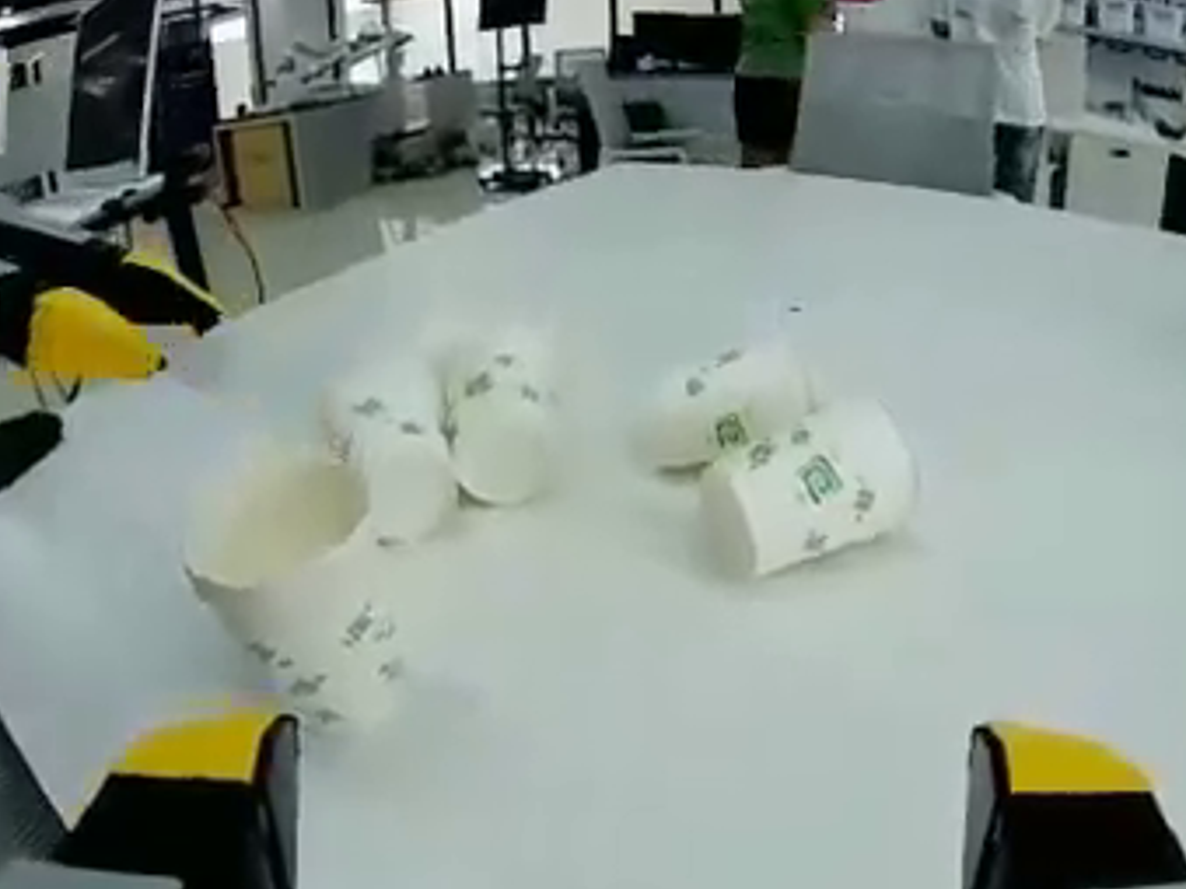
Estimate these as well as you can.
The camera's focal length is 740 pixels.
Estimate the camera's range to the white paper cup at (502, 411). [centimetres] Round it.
It's roughly 37 centimetres from the lens.
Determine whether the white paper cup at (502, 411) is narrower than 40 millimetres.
nope
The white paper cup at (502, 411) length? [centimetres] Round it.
Maybe 9 centimetres.
